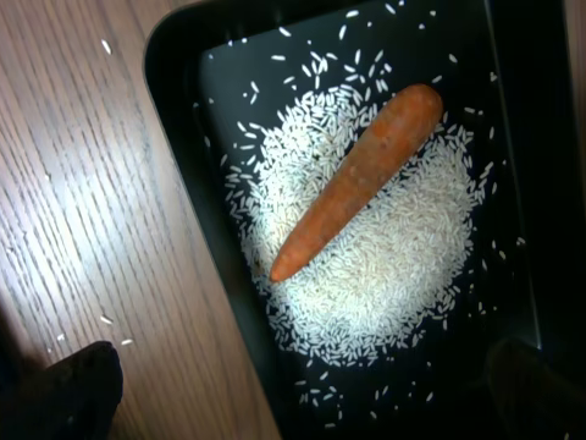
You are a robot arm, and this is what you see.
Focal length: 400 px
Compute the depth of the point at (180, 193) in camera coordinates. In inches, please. 8.7in
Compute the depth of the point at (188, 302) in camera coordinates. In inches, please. 9.4in
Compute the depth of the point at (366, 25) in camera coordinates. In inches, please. 8.1in
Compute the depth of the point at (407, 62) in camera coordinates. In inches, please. 8.3in
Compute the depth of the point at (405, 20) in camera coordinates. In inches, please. 8.1in
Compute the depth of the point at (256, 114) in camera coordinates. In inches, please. 8.3in
